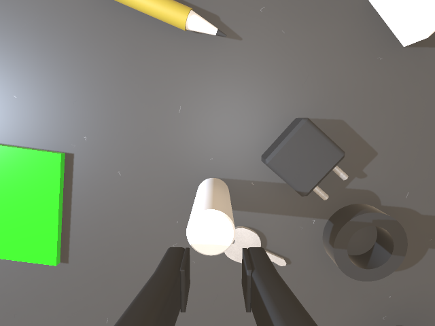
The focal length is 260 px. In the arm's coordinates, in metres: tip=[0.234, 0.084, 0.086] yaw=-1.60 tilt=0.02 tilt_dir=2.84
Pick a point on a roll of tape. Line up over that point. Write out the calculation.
Roll of tape: pixel (378, 255)
Spot straight below the gripper: (216, 210)
Gap right in the image ≈ 0.118 m
Gap up in the image ≈ -0.031 m
Image right, in the arm's axes = (cos(yaw), sin(yaw)) = (cos(-1.60), sin(-1.60)) = (-0.029, -1.000)
Image up, in the arm's axes = (-sin(yaw), cos(yaw)) = (1.000, -0.029)
Move = gap right × image right + gap up × image up = 0.118 × (-0.029, -1.000) + (-0.031) × (1.000, -0.029) = (-0.034, -0.117) m
New position = tip + move = (0.234, 0.084) + (-0.034, -0.117) = (0.200, -0.033) m
Distance to move = √((-0.034)² + (-0.117)²) = 0.122 m
Already lined up (within 0.02 m)? 0.122 ≥ 0.02, so no
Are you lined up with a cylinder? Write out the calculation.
Cylinder: pixel (211, 219)
Spot straight below the gripper: (216, 210)
Gap right in the image ≈ -0.003 m
Gap up in the image ≈ 0.021 m, ignoring height (the point only appears below the landing spot because of the viewpoint)
Image right, in the arm's axes = (cos(yaw), sin(yaw)) = (cos(-1.60), sin(-1.60)) = (-0.029, -1.000)
Image up, in the arm's axes = (-sin(yaw), cos(yaw)) = (1.000, -0.029)
Move = gap right × image right + gap up × image up = -0.003 × (-0.029, -1.000) + 0.021 × (1.000, -0.029) = (0.021, 0.002) m
New position = tip + move = (0.234, 0.084) + (0.021, 0.002) = (0.255, 0.086) m
Distance to move = √(0.021² + 0.002²) = 0.021 m
Lined up (within 0.02 m)? 0.021 ≥ 0.02, so no
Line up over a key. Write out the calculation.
Key: pixel (247, 240)
Spot straight below the gripper: (216, 210)
Gap right in the image ≈ 0.023 m
Gap up in the image ≈ -0.022 m
Image right, in the arm's axes = (cos(yaw), sin(yaw)) = (cos(-1.60), sin(-1.60)) = (-0.029, -1.000)
Image up, in the arm's axes = (-sin(yaw), cos(yaw)) = (1.000, -0.029)
Move = gap right × image right + gap up × image up = 0.023 × (-0.029, -1.000) + (-0.022) × (1.000, -0.029) = (-0.023, -0.022) m
New position = tip + move = (0.234, 0.084) + (-0.023, -0.022) = (0.211, 0.062) m
Distance to move = √((-0.023)² + (-0.022)²) = 0.032 m
Already lined up (within 0.02 m)? 0.032 ≥ 0.02, so no
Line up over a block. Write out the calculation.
Block: pixel (408, 18)
Spot straight below the gripper: (216, 210)
Gap right in the image ≈ 0.115 m
Gap up in the image ≈ 0.127 m
Image right, in the arm's axes = (cos(yaw), sin(yaw)) = (cos(-1.60), sin(-1.60)) = (-0.029, -1.000)
Image up, in the arm's axes = (-sin(yaw), cos(yaw)) = (1.000, -0.029)
Move = gap right × image right + gap up × image up = 0.115 × (-0.029, -1.000) + 0.127 × (1.000, -0.029) = (0.124, -0.119) m
New position = tip + move = (0.234, 0.084) + (0.124, -0.119) = (0.358, -0.035) m
Distance to move = √(0.124² + (-0.119)²) = 0.172 m
Already lined up (within 0.02 m)? 0.172 ≥ 0.02, so no
